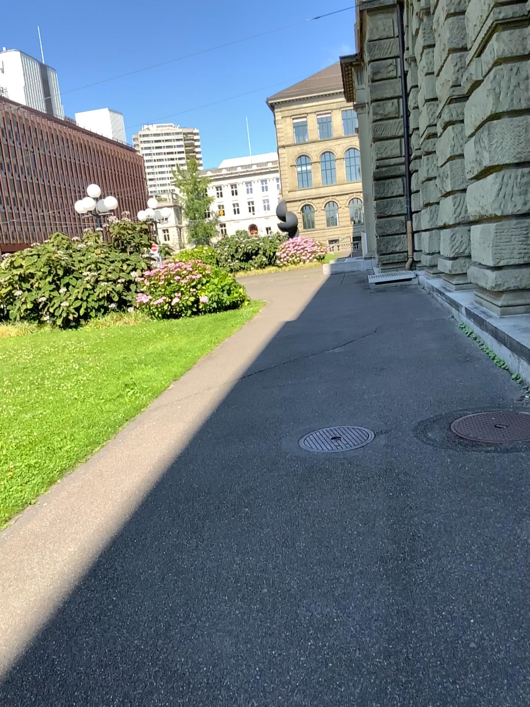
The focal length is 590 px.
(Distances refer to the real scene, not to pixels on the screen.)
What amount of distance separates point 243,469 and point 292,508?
2.44 feet

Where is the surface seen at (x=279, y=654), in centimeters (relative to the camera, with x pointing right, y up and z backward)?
(6, -114, -216)

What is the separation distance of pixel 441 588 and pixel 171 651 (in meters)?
1.11

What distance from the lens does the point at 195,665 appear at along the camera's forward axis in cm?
217

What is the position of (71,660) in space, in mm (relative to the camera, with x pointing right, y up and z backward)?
(-746, -1221, -2283)

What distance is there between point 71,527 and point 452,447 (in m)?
2.46

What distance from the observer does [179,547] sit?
3.04 metres

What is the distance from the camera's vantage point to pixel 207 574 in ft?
9.04

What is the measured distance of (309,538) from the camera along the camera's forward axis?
2979 mm

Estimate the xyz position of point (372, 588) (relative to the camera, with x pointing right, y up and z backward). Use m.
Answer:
(0.46, -1.02, -2.48)

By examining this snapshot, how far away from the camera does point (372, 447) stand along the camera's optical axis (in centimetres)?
416

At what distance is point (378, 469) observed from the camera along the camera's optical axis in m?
3.75

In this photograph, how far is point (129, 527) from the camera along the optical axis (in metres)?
3.31

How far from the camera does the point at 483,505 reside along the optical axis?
10.1 feet

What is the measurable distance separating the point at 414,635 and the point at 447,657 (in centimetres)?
16

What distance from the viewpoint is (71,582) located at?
282 cm
